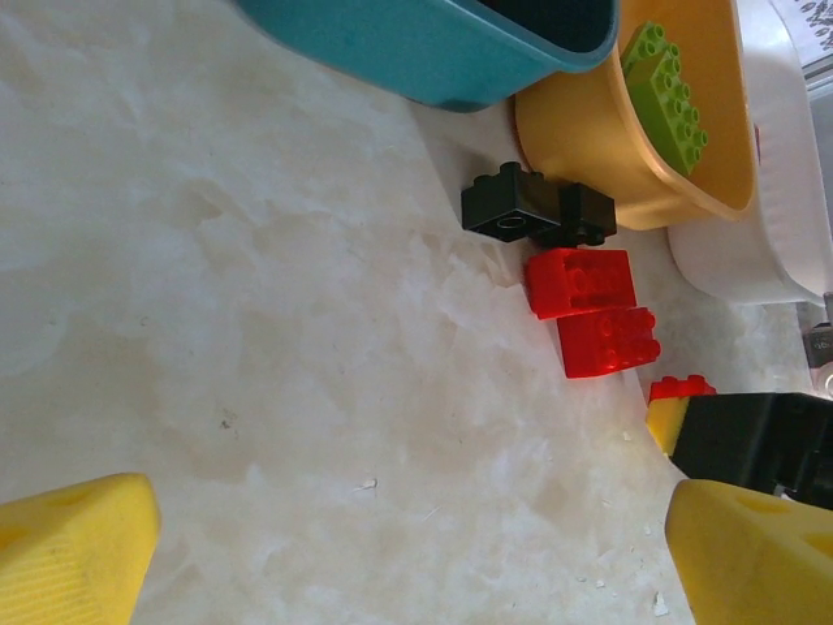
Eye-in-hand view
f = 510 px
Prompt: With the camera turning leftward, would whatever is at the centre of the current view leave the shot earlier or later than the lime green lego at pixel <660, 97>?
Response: later

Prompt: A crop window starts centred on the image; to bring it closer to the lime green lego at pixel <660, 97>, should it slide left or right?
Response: right

